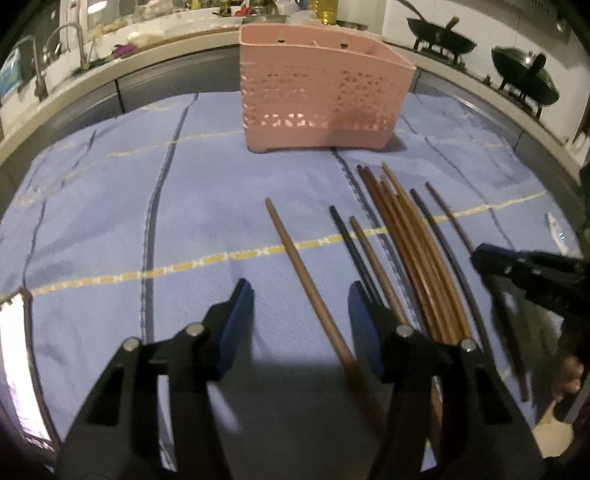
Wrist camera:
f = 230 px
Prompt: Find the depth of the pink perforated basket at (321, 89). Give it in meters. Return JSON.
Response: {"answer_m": 0.162}

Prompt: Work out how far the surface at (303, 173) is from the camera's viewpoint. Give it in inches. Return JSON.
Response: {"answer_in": 7.4}

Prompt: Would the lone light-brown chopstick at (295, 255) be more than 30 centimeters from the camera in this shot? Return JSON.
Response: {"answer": false}

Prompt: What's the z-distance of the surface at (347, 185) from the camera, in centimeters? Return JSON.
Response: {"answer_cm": 18.6}

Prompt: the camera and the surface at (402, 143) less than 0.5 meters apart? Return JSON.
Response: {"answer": true}

